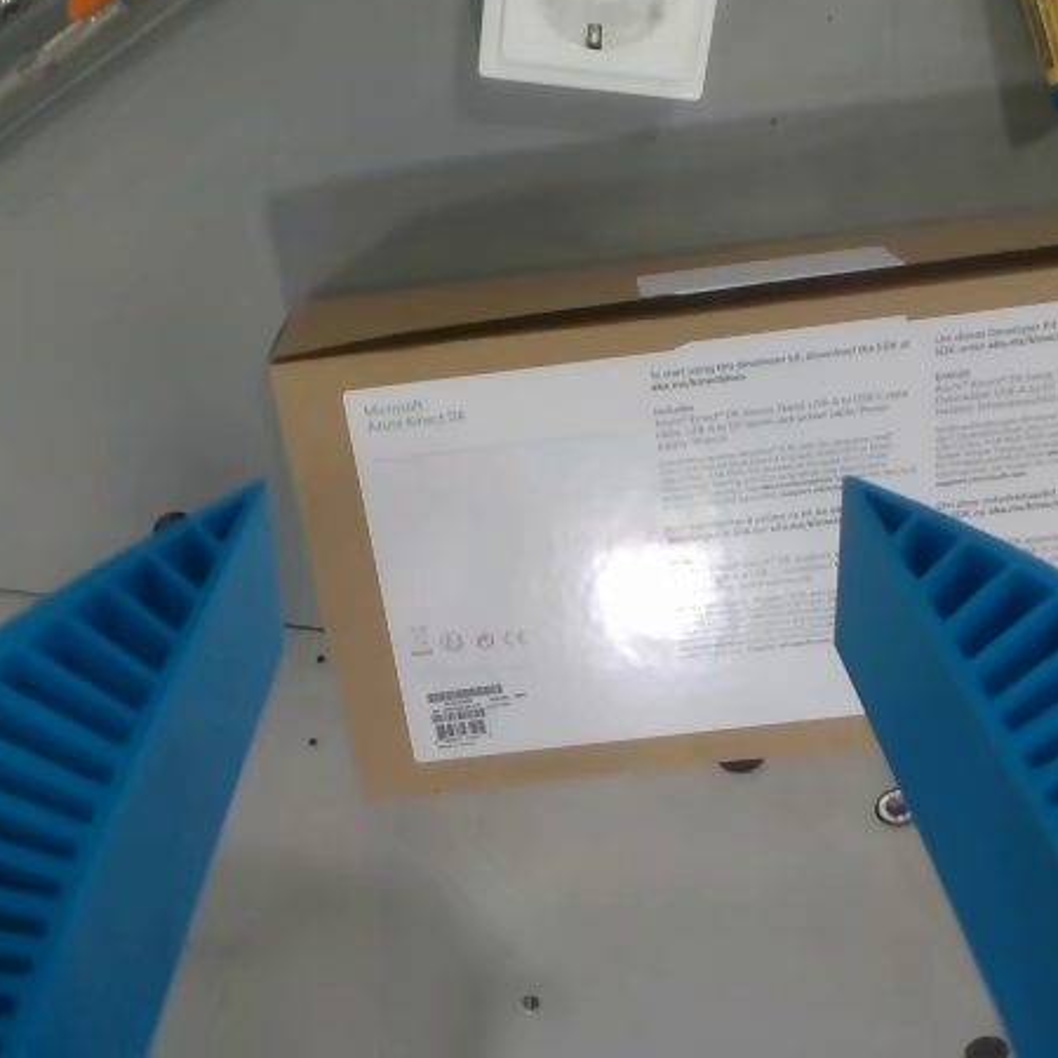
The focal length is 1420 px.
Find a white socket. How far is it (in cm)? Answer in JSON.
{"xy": [603, 8], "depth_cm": 38.7}
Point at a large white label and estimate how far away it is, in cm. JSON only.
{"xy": [732, 530], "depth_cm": 42.4}
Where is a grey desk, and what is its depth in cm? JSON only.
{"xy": [74, 327], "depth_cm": 46.1}
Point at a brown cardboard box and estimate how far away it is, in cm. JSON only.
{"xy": [779, 518], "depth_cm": 42.2}
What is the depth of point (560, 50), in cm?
37.7
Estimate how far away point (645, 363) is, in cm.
40.2
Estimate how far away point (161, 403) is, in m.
0.472
